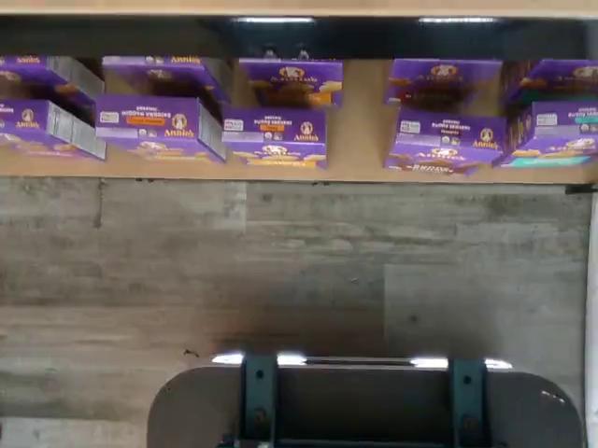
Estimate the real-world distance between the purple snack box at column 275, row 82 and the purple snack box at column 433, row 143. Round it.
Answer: 25 cm
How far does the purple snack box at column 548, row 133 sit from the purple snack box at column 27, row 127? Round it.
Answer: Best guess: 68 cm.
